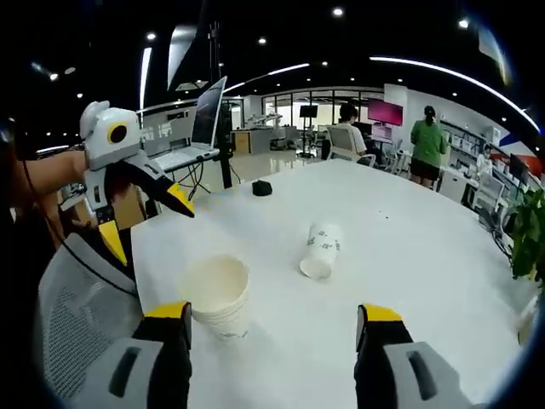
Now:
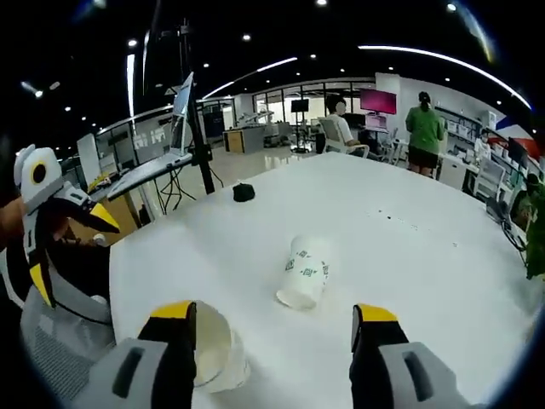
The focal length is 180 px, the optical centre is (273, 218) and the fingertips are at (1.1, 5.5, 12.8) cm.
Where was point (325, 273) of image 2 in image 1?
[337, 249]
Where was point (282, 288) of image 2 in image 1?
[305, 258]
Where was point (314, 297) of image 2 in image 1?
[331, 266]
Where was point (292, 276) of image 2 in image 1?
[313, 249]
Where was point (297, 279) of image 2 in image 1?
[318, 251]
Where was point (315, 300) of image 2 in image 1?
[331, 269]
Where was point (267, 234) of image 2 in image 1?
[286, 223]
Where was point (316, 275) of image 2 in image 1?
[332, 248]
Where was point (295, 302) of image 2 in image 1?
[315, 271]
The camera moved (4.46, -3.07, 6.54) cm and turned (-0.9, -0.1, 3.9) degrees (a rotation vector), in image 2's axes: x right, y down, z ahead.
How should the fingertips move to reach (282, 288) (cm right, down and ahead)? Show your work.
Same point in image 1: (305, 258)
Lens distortion: too large to triangulate
Depth ≈ 21.1 cm
Right of the camera ≈ 1.1 cm
Down from the camera ≈ 8.6 cm
Offset = (right, down, depth) − fingertips = (1.1, 8.6, 21.1) − (1.1, 5.5, 12.8) = (0.0, 3.1, 8.3) cm
Between the fingers? no
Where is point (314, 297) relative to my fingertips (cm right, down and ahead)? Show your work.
Same point in image 1: (331, 266)
Lens distortion: too large to triangulate
Depth ≈ 19.5 cm
Right of the camera ≈ 4.9 cm
Down from the camera ≈ 9.3 cm
Offset = (right, down, depth) − fingertips = (4.9, 9.3, 19.5) − (1.1, 5.5, 12.8) = (3.8, 3.8, 6.7) cm
Between the fingers? no
